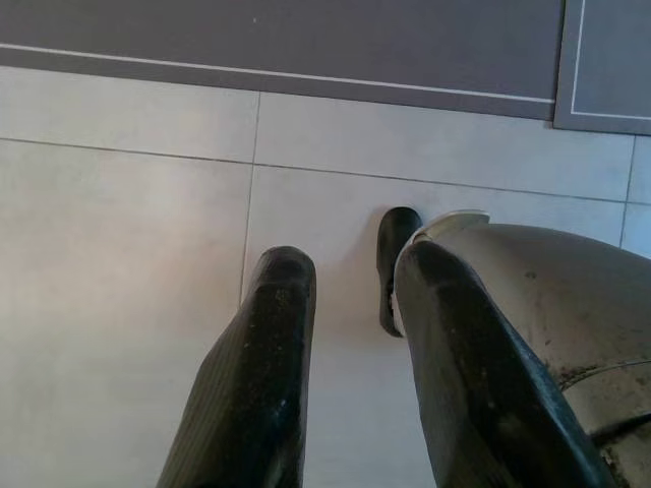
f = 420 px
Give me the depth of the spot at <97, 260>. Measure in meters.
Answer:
0.624 m
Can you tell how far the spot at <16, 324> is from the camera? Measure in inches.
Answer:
24.9 in
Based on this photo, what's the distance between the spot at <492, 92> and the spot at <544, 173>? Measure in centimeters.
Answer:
14.4 cm
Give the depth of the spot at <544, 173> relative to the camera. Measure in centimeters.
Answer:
61.1 cm
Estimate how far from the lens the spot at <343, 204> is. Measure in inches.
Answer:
24.2 in
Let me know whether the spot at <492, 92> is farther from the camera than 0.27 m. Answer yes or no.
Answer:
Yes
